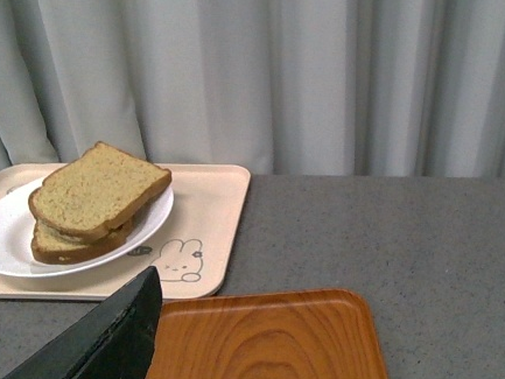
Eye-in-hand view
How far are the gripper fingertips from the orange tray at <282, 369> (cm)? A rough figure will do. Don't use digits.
thirty-four centimetres
